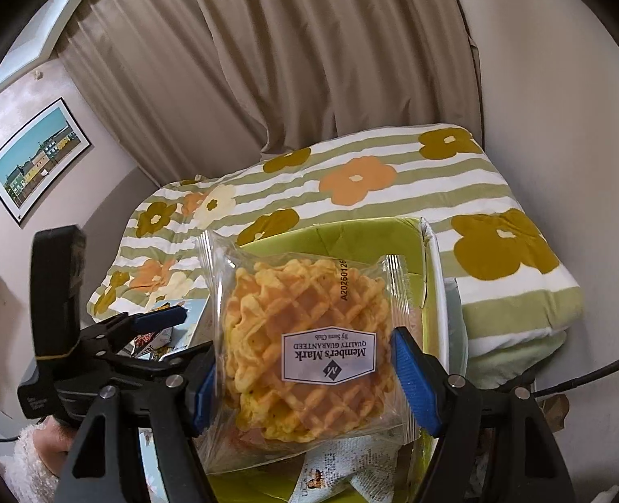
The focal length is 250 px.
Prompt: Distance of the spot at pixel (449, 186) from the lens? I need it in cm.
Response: 65.4 centimetres

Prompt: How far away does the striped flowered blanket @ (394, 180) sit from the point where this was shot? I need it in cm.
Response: 78.1 centimetres

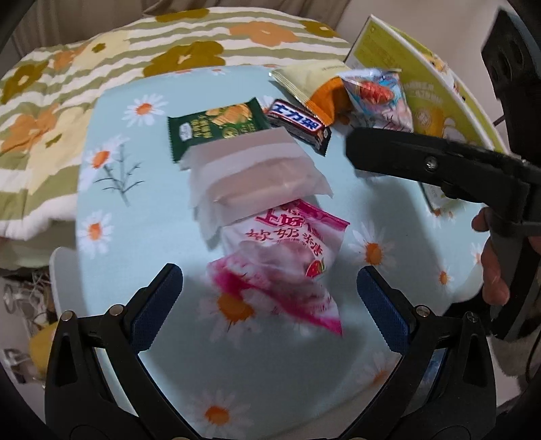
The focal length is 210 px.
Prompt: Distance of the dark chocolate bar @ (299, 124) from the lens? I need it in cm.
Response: 19.8 centimetres

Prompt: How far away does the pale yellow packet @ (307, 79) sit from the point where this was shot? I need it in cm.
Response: 20.8 centimetres

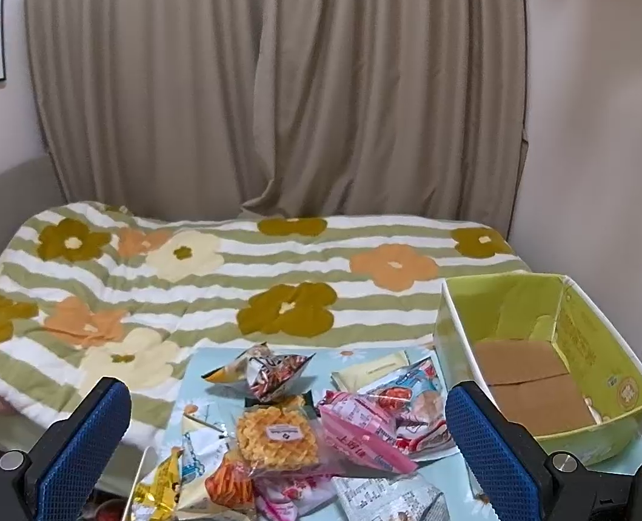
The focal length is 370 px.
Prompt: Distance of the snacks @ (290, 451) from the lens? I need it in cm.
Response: 35.4 centimetres

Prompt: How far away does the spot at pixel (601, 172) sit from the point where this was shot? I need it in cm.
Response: 94.5 centimetres

